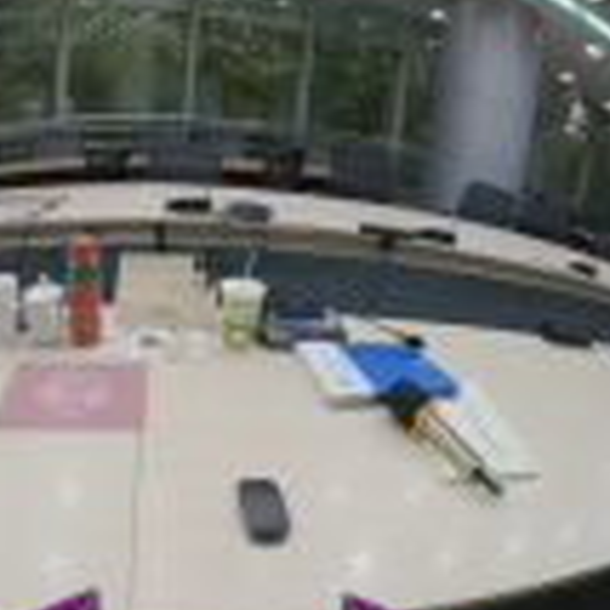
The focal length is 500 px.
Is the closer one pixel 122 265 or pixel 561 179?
pixel 122 265

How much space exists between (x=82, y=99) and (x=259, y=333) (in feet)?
16.17

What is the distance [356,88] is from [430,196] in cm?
199.3

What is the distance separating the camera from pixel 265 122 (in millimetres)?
5640

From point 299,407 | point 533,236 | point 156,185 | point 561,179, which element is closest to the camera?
point 299,407

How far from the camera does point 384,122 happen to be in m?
6.04

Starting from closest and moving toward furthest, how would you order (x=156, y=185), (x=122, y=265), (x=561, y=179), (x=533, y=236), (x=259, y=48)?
(x=122, y=265), (x=156, y=185), (x=533, y=236), (x=259, y=48), (x=561, y=179)

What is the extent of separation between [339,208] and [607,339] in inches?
113.43

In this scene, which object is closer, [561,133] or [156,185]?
[156,185]

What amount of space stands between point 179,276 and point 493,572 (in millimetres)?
888

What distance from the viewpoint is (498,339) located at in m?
1.38

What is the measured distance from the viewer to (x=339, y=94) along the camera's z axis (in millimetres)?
5742

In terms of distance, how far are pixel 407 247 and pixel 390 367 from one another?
1.43 meters

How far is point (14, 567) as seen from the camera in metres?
0.44

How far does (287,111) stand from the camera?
5661 mm

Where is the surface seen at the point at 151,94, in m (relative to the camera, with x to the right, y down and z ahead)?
(-1.571, -2.433, 5.036)

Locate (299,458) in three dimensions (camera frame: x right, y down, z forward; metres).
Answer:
(-0.006, 0.230, 0.731)

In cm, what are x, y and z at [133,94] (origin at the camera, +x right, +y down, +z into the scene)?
(-174.5, -243.4, 496.6)

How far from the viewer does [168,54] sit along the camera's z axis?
4.91 m

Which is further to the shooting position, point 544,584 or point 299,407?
point 299,407

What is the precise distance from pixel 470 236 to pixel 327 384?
7.208 ft

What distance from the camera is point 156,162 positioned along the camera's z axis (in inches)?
114.12

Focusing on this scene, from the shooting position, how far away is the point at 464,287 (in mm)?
3876
